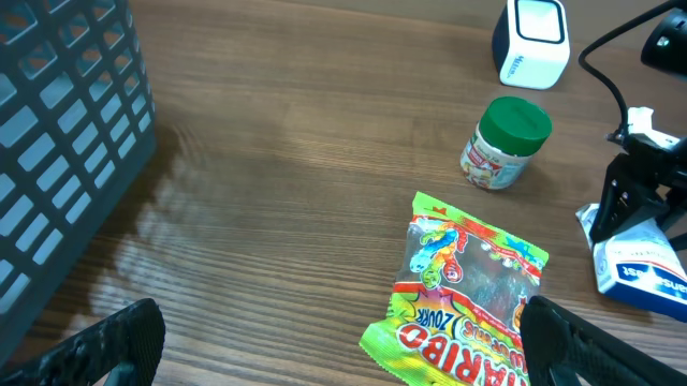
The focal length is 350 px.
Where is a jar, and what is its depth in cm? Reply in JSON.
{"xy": [513, 128], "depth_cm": 33.9}
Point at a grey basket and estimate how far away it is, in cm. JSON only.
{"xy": [77, 106], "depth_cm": 25.2}
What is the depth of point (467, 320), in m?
0.266
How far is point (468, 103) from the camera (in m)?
0.490
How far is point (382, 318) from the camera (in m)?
0.298
